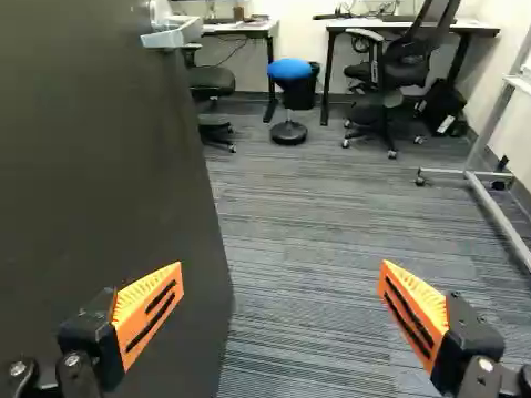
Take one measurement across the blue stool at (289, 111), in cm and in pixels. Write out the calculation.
True size ≈ 60.1 cm
Edge pixels: (289, 59), (289, 144)
Apparent size = 144 − 59 = 85 px
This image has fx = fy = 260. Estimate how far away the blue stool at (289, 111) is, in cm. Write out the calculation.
Distance from the camera = focal length × true size / apparent size = 260 × 60.1 / 85 = 183.8 cm
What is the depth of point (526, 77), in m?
1.203
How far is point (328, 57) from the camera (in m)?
2.376
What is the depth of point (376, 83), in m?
1.757
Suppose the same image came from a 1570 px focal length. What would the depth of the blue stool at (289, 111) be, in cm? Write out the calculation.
Distance from the camera = focal length × true size / apparent size = 1570 × 60.1 / 85 = 1110.1 cm
